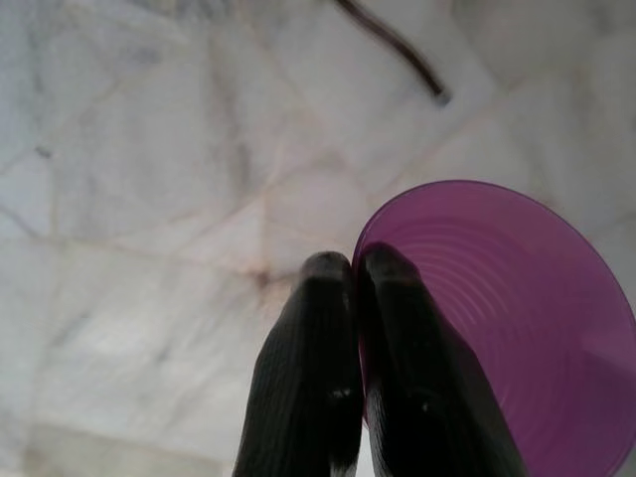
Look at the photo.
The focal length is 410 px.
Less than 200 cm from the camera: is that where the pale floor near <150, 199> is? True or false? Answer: True
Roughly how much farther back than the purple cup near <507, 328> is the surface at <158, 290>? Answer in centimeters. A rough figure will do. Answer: 55 cm
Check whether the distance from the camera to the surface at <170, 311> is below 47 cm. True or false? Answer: False
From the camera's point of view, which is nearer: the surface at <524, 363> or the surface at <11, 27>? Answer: The surface at <524, 363>
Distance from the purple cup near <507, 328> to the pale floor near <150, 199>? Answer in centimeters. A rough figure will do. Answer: 68 cm
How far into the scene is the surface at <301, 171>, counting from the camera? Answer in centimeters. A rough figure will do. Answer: 68 cm
